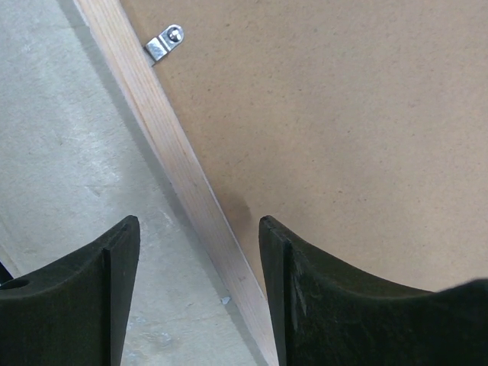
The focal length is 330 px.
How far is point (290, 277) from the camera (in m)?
0.097
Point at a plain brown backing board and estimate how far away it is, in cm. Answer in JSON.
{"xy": [343, 98], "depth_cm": 14.9}
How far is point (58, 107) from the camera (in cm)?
15.0
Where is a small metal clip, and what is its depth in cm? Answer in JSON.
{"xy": [166, 41], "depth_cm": 13.4}
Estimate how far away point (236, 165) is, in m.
0.155
